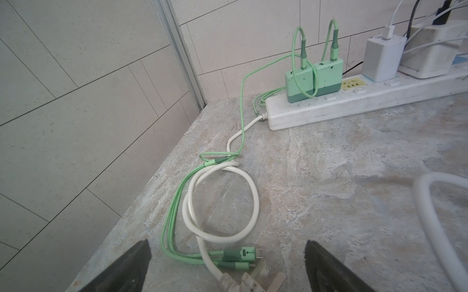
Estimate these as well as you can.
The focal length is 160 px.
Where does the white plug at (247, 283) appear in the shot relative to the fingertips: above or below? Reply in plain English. In the shot, the white plug at (247, 283) is below the fingertips.
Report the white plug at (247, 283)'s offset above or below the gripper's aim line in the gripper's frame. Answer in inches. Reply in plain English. In the end effector's frame, the vertical correction needed to align with the white plug at (247, 283) is 2.1 in down.
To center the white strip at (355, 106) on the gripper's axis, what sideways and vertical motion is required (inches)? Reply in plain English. To line the gripper up with the white strip at (355, 106) in its own frame, it should move 8.2 in to the right and 1.5 in up.
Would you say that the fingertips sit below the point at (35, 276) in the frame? No.
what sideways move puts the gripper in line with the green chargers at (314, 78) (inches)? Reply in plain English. Roughly 5.9 in to the right for the green chargers at (314, 78).
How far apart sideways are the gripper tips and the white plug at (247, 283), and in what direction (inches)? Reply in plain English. 0.7 in to the right or so.
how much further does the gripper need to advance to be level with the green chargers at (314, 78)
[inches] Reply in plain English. The green chargers at (314, 78): 9.2 in.
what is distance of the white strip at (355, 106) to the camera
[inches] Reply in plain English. About 10.2 in.
